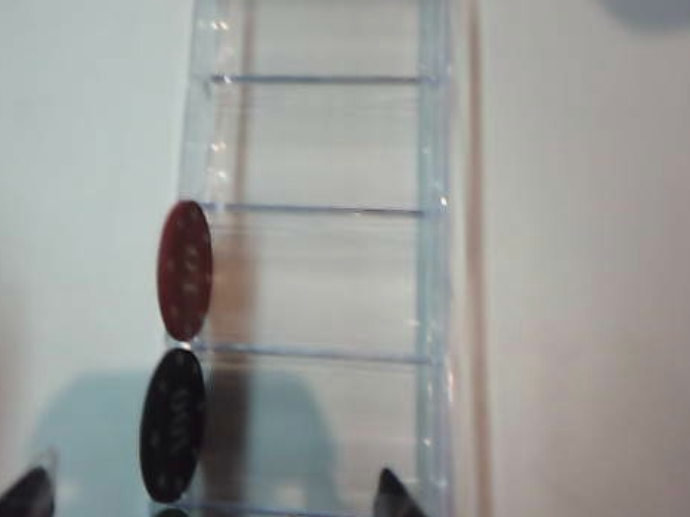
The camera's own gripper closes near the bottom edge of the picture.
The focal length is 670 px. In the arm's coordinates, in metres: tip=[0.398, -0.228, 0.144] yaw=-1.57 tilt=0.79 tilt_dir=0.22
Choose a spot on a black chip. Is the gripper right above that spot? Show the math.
Black chip: pixel (173, 423)
Going straight down, the gripper lands at: (315, 453)
Gap right in the picture: about -0.032 m
Gap up in the picture: about 0.008 m
Picture right, in the arm's axes = (cos(yaw), sin(yaw)) = (cos(-1.57), sin(-1.57)) = (0.001, -1.000)
Picture up, in the arm's axes = (-sin(yaw), cos(yaw)) = (1.000, 0.001)
Move = gap right * picture right + gap up * picture up = -0.032 * (0.001, -1.000) + 0.008 * (1.000, 0.001) = (0.008, 0.032) m
Target = tip + move = (0.398, -0.228) + (0.008, 0.032) = (0.406, -0.196) m
Length of the move = sqrt(0.008^2 + 0.032^2) = 0.033 m
Lined up (within 0.02 m)? 0.033 >= 0.02, so no
